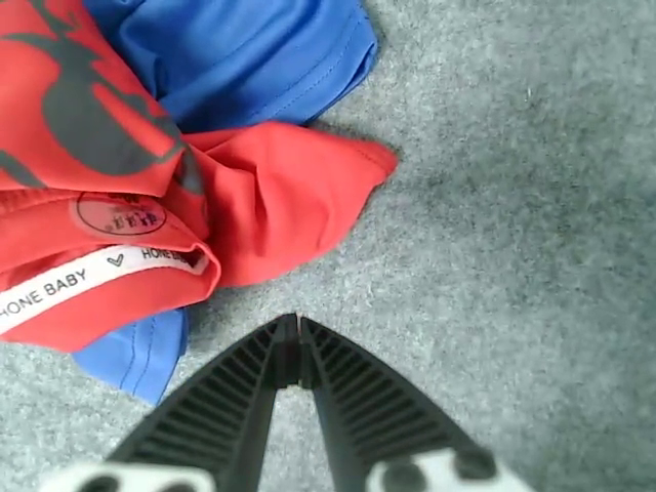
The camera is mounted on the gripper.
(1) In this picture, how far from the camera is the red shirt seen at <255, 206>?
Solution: 196 millimeters
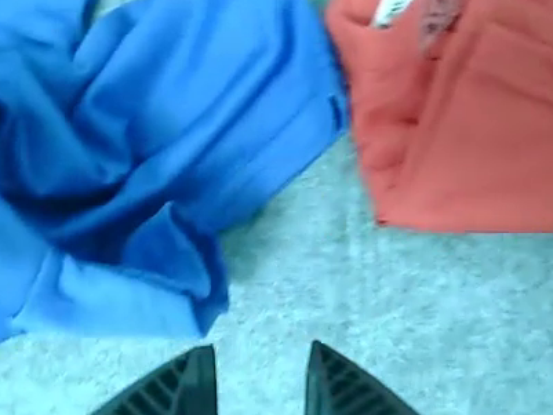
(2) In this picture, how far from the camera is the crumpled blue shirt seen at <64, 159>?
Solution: 241 millimeters
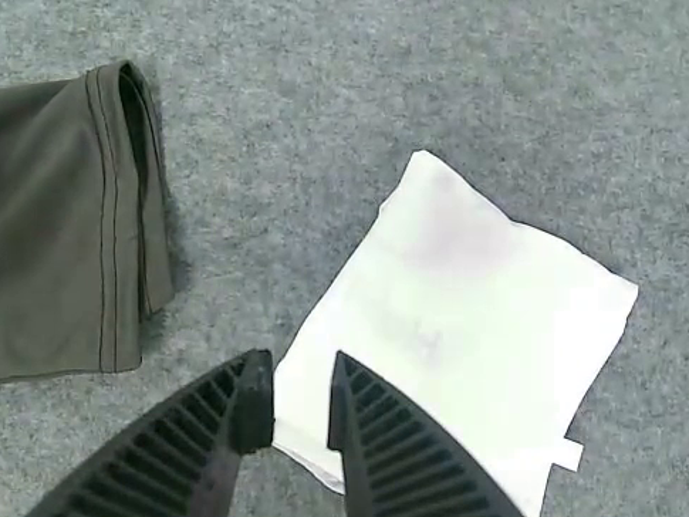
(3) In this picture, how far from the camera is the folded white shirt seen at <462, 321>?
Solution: 339 millimeters
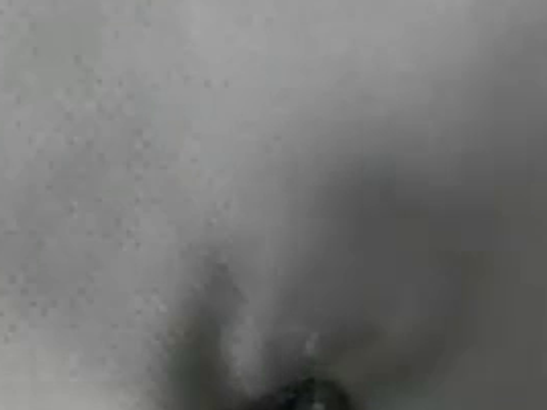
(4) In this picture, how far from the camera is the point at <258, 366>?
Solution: 129 millimeters
